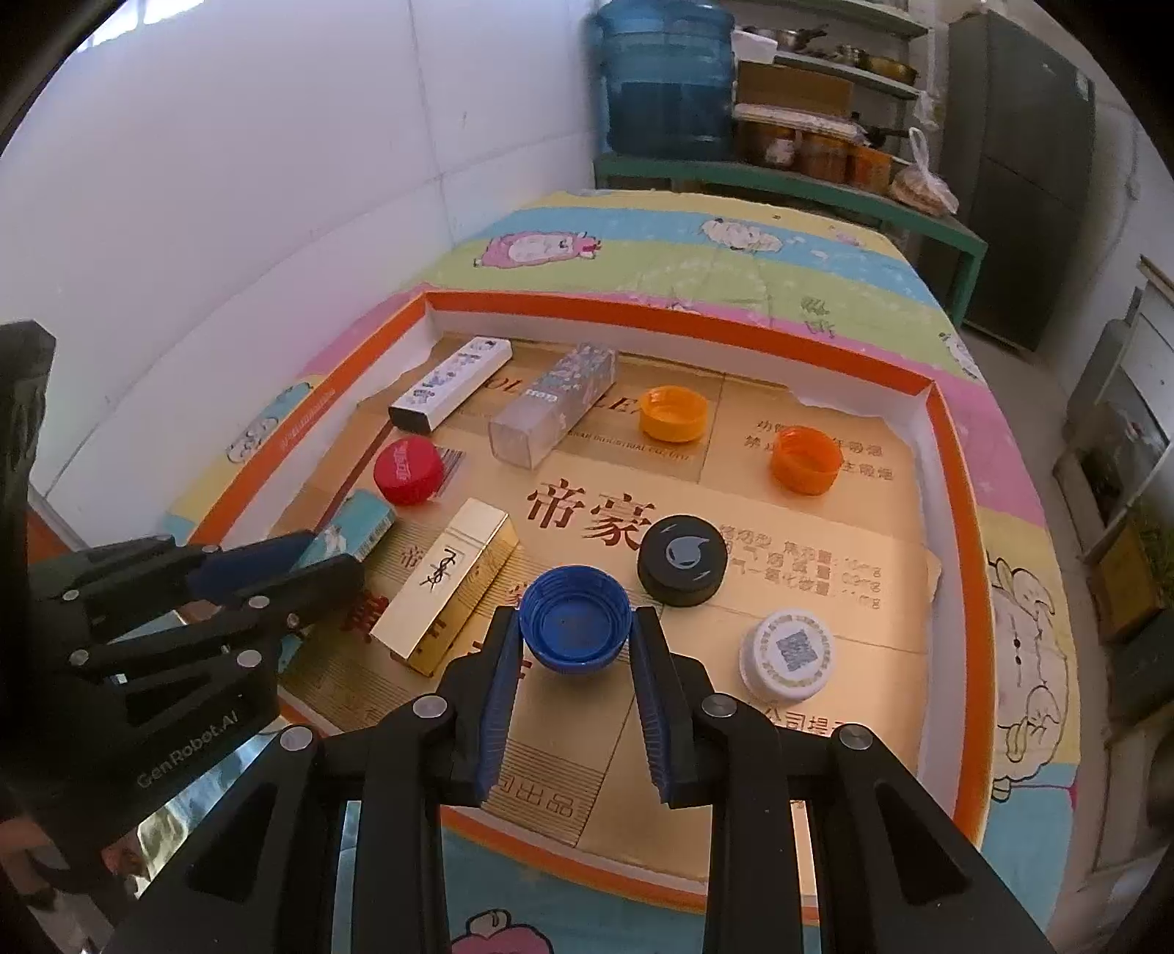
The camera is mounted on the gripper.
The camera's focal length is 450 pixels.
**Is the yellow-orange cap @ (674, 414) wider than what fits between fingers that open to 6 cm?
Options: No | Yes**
No

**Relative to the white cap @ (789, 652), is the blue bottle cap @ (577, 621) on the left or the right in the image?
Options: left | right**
left

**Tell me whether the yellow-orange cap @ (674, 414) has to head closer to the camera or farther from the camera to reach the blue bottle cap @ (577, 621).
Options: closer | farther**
closer

